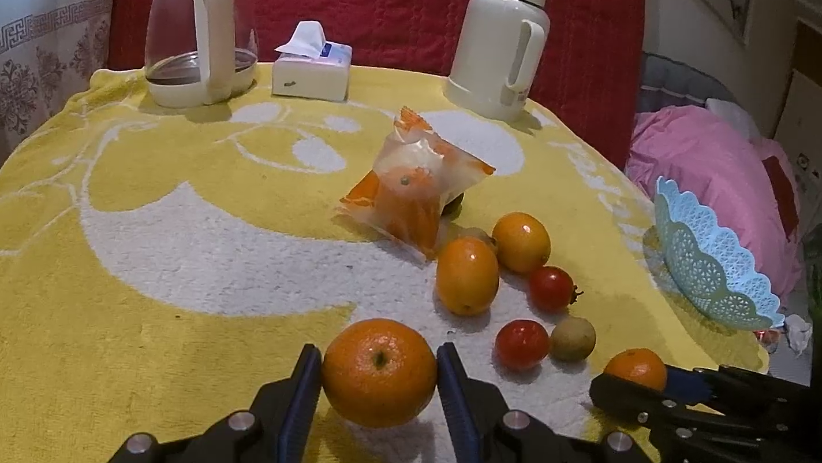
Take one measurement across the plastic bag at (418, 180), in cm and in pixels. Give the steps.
Actual span ≈ 7.2 cm
Edge pixels: (382, 233), (446, 142)
Apparent span = √((446 − 382)² + (233 − 142)²) = 111 px
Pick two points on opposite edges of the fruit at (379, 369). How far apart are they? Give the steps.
Actual span ≈ 3.7 cm
Edge pixels: (379, 318), (379, 427)
Apparent span = 427 − 318 = 109 px
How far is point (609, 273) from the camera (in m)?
0.248
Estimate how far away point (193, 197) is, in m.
0.231
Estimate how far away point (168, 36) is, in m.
0.290
